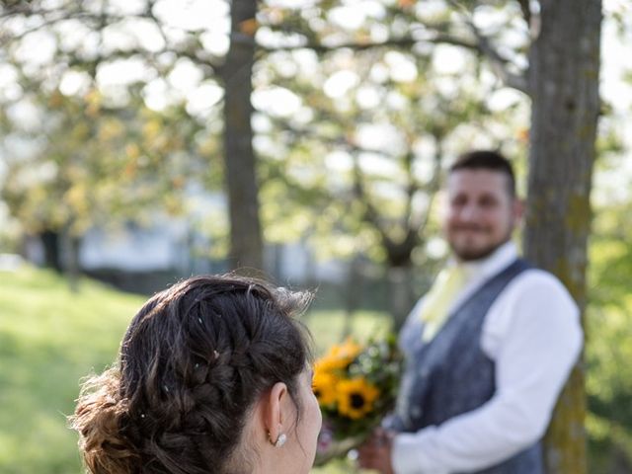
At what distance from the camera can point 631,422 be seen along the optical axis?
416 inches

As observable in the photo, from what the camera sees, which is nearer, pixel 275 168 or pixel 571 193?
pixel 571 193

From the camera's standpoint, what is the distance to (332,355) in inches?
155

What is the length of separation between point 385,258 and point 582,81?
1139 cm

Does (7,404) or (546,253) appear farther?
(7,404)

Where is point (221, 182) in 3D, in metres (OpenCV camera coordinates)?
(-0.91, -0.53, 8.97)

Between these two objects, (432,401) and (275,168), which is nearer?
(432,401)

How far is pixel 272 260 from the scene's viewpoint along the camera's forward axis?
1809 cm

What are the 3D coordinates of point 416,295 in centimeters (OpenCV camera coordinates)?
(143, 84, 1328)

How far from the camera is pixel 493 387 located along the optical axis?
346 centimetres

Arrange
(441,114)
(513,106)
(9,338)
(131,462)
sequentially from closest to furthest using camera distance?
(131,462) → (513,106) → (441,114) → (9,338)

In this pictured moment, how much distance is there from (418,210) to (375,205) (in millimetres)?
657

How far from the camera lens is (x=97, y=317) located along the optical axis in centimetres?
1927

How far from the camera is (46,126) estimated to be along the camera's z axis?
8.78 meters

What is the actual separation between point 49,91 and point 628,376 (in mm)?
7607

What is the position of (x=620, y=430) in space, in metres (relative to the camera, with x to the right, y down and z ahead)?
(3.48, 2.21, 10.62)

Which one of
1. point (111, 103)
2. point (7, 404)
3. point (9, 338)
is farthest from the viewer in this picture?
point (9, 338)

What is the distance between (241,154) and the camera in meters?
5.11

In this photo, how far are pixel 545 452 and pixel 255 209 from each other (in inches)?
82.7

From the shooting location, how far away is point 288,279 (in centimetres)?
226

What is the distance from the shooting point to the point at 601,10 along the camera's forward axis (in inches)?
150

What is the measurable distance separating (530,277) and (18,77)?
3.01m

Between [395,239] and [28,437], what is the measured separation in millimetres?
6443
